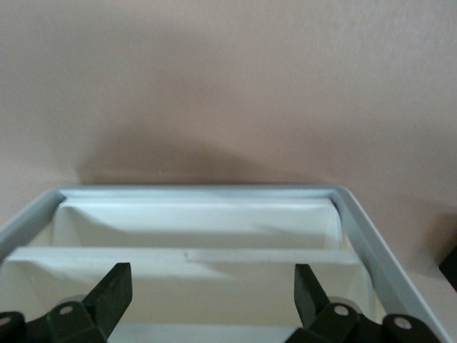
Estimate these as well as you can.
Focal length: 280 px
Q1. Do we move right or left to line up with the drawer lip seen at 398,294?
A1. right

